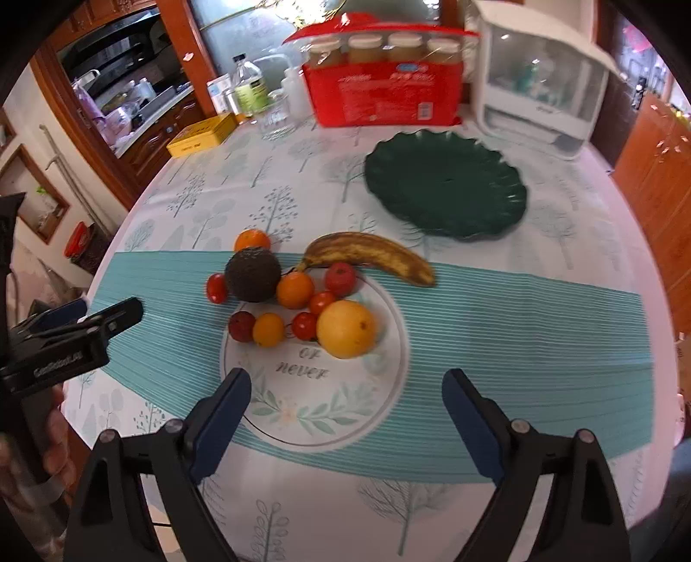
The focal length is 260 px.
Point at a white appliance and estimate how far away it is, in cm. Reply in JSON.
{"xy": [512, 106], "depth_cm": 30.7}
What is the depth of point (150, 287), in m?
0.338
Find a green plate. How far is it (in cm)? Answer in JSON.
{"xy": [440, 182], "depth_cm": 33.6}
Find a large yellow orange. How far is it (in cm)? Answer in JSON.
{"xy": [346, 328], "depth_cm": 22.0}
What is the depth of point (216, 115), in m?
0.568
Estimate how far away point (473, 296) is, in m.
0.263
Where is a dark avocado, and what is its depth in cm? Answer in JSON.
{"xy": [253, 272], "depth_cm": 25.3}
